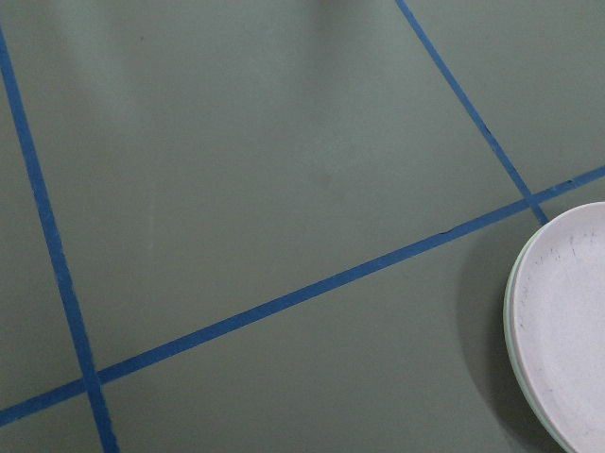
Is it point column 305, row 341 or point column 175, row 104 that's closer to the camera?
A. point column 305, row 341 B. point column 175, row 104
-> A
Need depth of point column 307, row 75 from the camera.
A. 29.7 inches B. 16.8 inches
-> B
What distance is there between point column 52, row 99 and point column 176, row 120?
A. 8.0 inches B. 4.2 inches
-> B
From where this photo was taken, how far away is point column 52, row 99?
A. 14.8 inches B. 26.9 inches
-> A
How far off is point column 239, row 249 from whoever took this picture?
A. 28.4 inches B. 14.0 inches C. 57.6 inches
-> B
What distance separates point column 305, row 341 from point column 307, row 75?
A. 9.9 inches B. 5.0 inches
-> A
What's the spatial distance between point column 259, row 219 and point column 175, row 104?
A. 5.2 inches B. 3.5 inches
-> A
What is the depth value of point column 176, row 120?
A. 4.9 inches B. 15.3 inches C. 8.6 inches
-> B
